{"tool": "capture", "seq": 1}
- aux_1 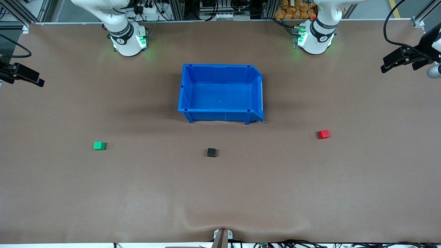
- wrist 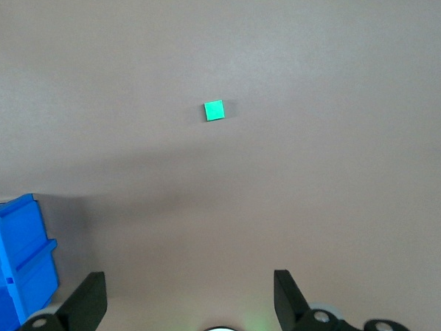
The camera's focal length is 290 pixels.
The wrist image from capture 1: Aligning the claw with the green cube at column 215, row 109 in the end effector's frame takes 3 centimetres to the right and 14 centimetres up.
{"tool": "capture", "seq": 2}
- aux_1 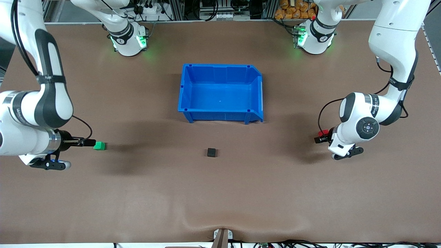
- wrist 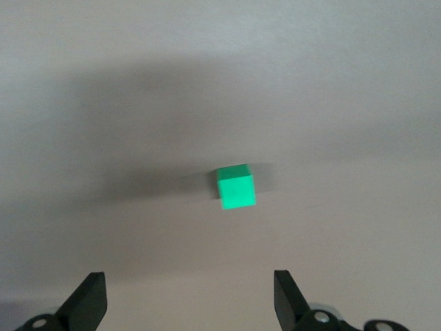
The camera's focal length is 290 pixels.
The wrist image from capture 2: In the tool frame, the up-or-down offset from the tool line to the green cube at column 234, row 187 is 3 centimetres up.
